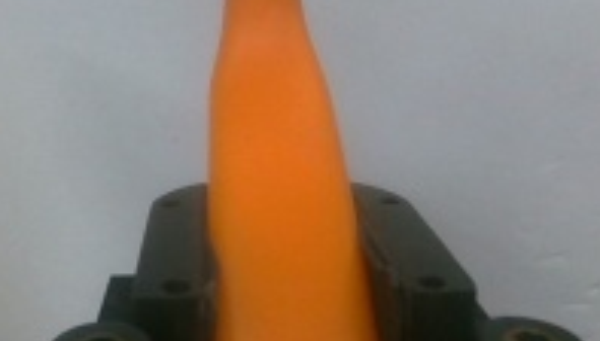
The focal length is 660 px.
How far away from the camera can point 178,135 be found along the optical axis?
20.2 centimetres

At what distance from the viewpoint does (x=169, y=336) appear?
0.075 m

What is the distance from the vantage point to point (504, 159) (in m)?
0.204

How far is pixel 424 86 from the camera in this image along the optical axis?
224 millimetres

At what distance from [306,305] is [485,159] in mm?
132

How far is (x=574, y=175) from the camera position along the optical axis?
0.661 ft

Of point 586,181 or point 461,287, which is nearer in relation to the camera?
point 461,287

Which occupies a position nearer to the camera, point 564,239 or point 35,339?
point 35,339

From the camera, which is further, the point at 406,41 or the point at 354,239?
the point at 406,41

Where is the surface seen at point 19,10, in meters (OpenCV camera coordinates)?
(-0.106, -0.061, 0.242)

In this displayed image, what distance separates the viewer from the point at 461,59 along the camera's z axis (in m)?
0.234

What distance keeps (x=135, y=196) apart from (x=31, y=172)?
0.033 m

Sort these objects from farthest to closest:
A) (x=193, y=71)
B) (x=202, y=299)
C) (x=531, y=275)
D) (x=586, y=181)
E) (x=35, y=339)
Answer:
(x=193, y=71) > (x=586, y=181) > (x=531, y=275) > (x=35, y=339) > (x=202, y=299)

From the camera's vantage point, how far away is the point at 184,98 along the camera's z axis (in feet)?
0.700

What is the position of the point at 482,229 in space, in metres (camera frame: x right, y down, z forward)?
(0.048, 0.016, 0.186)

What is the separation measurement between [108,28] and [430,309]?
0.193 meters

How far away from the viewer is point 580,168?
20.4cm

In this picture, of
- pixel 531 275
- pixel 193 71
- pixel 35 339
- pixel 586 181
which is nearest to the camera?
pixel 35 339

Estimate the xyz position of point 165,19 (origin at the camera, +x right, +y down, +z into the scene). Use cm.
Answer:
(-5.0, -5.5, 24.2)

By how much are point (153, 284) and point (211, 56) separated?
161 millimetres

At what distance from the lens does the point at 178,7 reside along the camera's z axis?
0.247 m
